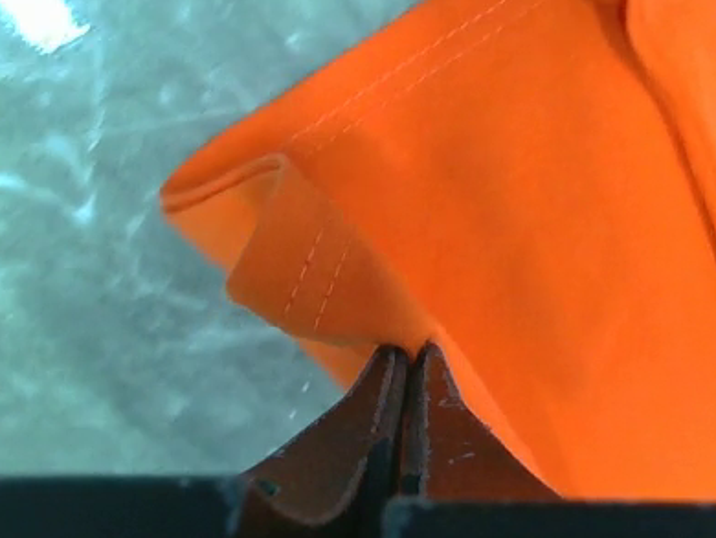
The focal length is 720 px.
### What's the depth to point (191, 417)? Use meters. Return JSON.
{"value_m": 0.223}

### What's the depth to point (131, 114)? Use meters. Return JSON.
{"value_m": 0.183}

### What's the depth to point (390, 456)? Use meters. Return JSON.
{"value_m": 0.087}

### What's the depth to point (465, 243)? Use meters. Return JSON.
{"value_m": 0.206}

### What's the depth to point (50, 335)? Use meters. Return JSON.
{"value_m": 0.205}

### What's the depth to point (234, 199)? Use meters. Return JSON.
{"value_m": 0.186}

